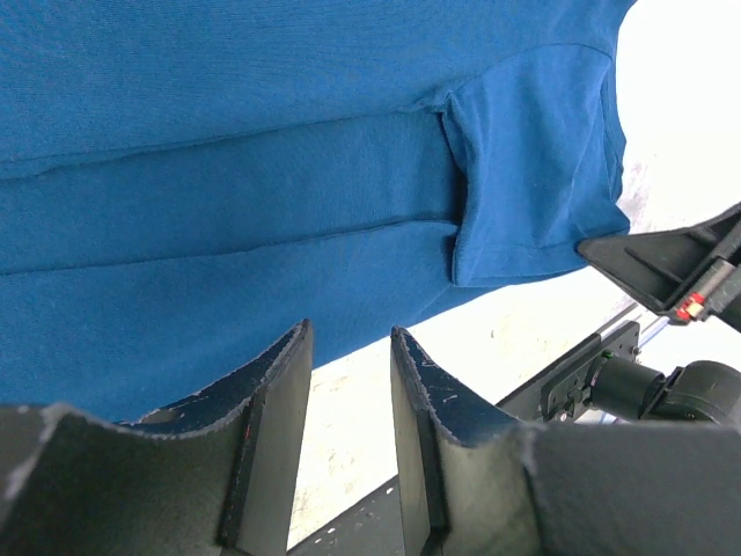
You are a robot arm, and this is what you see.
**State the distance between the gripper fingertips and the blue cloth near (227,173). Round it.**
Approx. 11 centimeters

